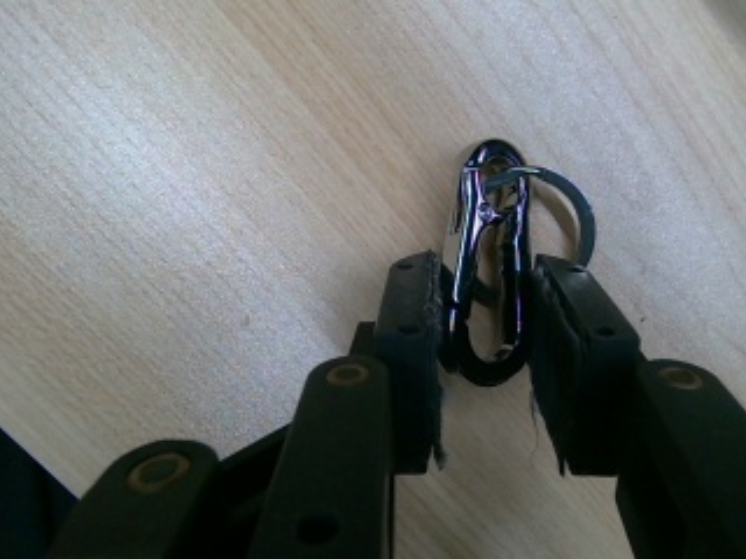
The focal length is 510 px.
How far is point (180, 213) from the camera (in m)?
0.10
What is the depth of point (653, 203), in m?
0.11
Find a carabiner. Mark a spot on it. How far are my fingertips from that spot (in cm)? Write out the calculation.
Where the fingertips would meet: at (482, 308), depth ≈ 11.2 cm
Carabiner: at (481, 215), depth ≈ 9.0 cm
Forward = object depth − fingertip depth = 9.0 − 11.2 = -2.2 cm
Right of the fingertips ≈ -0.2 cm
Down from the fingertips ≈ -1.8 cm
Distance = √(forward² + right² + down²) = √((-2.2)² + (-0.2)² + (-1.8)²) = 2.8 cm
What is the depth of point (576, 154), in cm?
11.0
